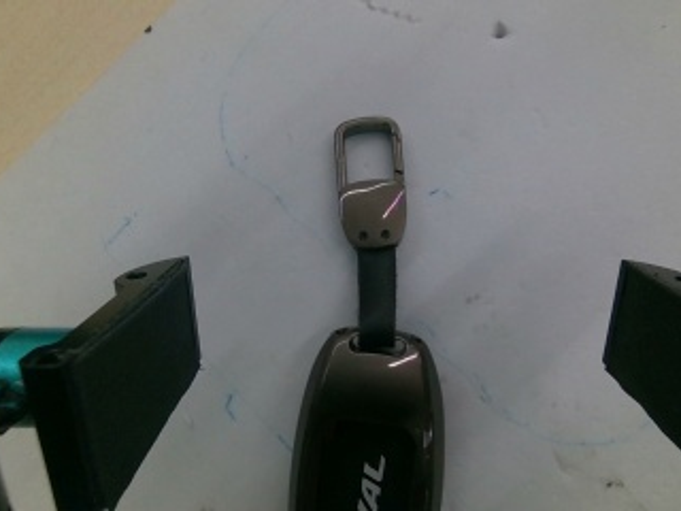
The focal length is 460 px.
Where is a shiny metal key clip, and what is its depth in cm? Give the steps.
Position in the image: (373, 199)
Edges: (366, 117), (375, 247)
Span in pixels = √((375 − 366)² + (247 − 117)²) = 130 px
Actual span ≈ 4.2 cm
Depth = focal length × actual span ÷ span in pixels = 460 × 4.2 ÷ 130 = 14.9 cm
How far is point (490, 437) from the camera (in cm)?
13.4
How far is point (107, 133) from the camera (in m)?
0.16
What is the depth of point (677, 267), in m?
0.14
